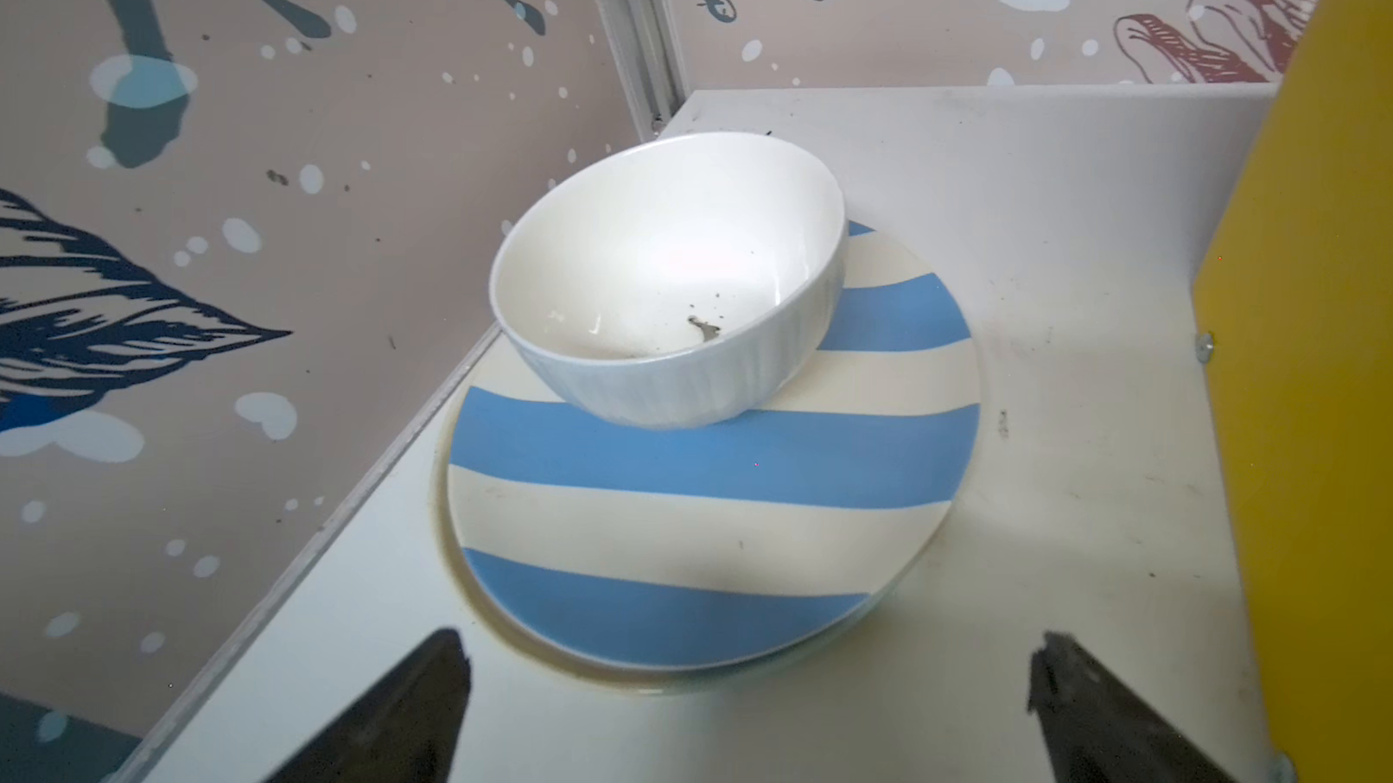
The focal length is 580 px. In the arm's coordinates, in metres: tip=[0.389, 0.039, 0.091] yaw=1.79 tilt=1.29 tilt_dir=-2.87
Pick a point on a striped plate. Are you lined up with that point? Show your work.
Striped plate: at (682, 550)
Where the gripper would land, going straight down: (806, 781)
Offset right in the picture ≈ -0.036 m
Offset up in the picture ≈ 0.056 m
Picture right, in the arm's axes = (cos(yaw), sin(yaw)) = (cos(1.79), sin(1.79)) = (-0.217, 0.976)
Picture up, in the arm's axes = (-sin(yaw), cos(yaw)) = (-0.976, -0.217)
Move = offset right * picture right + offset up * picture up = -0.036 * (-0.217, 0.976) + 0.056 * (-0.976, -0.217) = (-0.047, -0.047) m
New position = tip + move = (0.389, 0.039) + (-0.047, -0.047) = (0.342, -0.008) m
Distance to move = sqrt((-0.047)^2 + (-0.047)^2) = 0.066 m
Lined up (within 0.02 m)? 0.066 >= 0.02, so no
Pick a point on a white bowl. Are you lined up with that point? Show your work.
White bowl: at (688, 240)
Where the gripper would land, going straight down: (806, 781)
Offset right in the picture ≈ -0.035 m
Offset up in the picture ≈ 0.168 m
Picture right, in the arm's axes = (cos(yaw), sin(yaw)) = (cos(1.79), sin(1.79)) = (-0.217, 0.976)
Picture up, in the arm's axes = (-sin(yaw), cos(yaw)) = (-0.976, -0.217)
Move = offset right * picture right + offset up * picture up = -0.035 * (-0.217, 0.976) + 0.168 * (-0.976, -0.217) = (-0.156, -0.071) m
New position = tip + move = (0.389, 0.039) + (-0.156, -0.071) = (0.233, -0.032) m
Distance to move = sqrt((-0.156)^2 + (-0.071)^2) = 0.171 m
Lined up (within 0.02 m)? 0.171 >= 0.02, so no
